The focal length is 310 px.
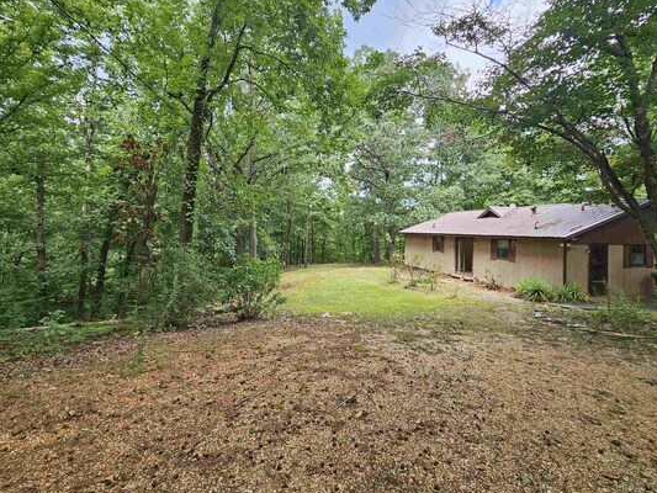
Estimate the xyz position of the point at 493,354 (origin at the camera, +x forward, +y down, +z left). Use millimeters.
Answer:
(4924, 1670, -2583)

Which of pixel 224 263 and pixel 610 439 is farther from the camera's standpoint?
pixel 224 263

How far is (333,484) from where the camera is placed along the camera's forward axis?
2.17 m

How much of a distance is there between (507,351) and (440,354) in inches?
47.2

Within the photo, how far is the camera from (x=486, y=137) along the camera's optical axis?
308 inches

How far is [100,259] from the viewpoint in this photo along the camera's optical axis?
8704mm

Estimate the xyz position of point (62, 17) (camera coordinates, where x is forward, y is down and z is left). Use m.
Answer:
(5.57, -4.12, 4.78)

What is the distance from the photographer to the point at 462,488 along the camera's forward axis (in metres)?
2.12

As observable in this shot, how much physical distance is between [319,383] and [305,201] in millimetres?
19123

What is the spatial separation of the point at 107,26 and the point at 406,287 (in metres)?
11.4

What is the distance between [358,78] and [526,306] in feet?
26.5

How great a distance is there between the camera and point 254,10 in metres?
5.47

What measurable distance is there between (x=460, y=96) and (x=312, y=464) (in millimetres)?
8265

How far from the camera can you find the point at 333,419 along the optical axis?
292cm

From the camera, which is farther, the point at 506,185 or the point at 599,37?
the point at 506,185

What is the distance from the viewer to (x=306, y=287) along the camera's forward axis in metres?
13.2

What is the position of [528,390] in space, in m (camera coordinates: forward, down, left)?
(3.63, 1.64, -2.30)

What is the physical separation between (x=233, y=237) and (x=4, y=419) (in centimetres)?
796

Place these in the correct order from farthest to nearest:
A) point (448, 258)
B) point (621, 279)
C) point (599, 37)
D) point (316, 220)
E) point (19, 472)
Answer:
1. point (316, 220)
2. point (448, 258)
3. point (621, 279)
4. point (599, 37)
5. point (19, 472)

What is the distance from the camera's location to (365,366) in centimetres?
416

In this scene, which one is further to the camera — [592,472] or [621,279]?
[621,279]

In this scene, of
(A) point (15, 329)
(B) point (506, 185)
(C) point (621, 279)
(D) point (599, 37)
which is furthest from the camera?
(B) point (506, 185)

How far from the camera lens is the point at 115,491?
6.87ft
